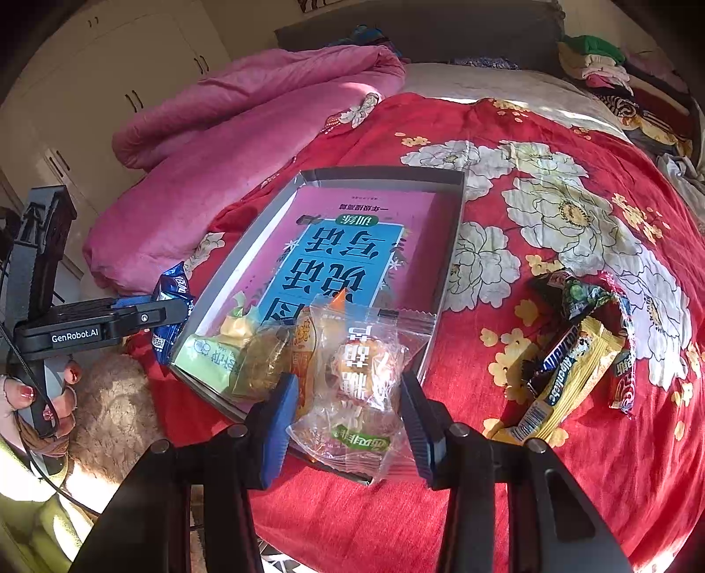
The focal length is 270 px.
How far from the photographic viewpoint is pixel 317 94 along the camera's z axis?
0.520 meters

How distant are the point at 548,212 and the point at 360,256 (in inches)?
8.56

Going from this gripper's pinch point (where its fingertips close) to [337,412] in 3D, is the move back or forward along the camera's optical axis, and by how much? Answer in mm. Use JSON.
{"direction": "back", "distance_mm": 33}

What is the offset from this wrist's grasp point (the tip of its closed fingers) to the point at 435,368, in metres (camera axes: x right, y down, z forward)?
(0.061, 0.007, 0.057)

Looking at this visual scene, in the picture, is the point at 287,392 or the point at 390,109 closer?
the point at 287,392

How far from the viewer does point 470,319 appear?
0.196 metres

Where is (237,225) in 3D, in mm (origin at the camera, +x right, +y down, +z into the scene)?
(-166, -123, 364)

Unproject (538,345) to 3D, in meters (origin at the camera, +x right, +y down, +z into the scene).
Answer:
(0.141, 0.028, 0.165)

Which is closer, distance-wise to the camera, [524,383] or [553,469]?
[553,469]

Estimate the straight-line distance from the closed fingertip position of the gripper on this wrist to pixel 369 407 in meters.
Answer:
0.034

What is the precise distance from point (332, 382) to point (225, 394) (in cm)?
15.4

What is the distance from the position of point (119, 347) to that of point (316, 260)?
404 mm

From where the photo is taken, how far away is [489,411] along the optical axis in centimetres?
15.4

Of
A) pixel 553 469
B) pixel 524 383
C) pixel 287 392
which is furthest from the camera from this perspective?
pixel 524 383

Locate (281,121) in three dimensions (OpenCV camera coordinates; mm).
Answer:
(-141, -389, 452)

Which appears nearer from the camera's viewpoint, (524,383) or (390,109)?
(524,383)

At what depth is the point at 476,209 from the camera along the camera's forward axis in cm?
25.7

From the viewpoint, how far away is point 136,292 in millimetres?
341

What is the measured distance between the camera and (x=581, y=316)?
13.5 cm

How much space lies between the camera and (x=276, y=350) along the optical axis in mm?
190

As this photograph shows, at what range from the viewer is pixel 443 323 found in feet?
0.670

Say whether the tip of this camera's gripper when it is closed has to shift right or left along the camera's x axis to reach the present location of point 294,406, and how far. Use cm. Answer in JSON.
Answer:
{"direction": "left", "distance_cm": 2.4}

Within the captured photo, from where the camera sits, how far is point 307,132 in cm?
45.1

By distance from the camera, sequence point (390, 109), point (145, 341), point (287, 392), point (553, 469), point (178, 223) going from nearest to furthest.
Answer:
point (553, 469) → point (287, 392) → point (145, 341) → point (178, 223) → point (390, 109)

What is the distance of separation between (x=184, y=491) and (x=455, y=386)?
170mm

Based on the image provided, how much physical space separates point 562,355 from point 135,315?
0.942ft

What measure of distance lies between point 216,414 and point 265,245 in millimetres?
201
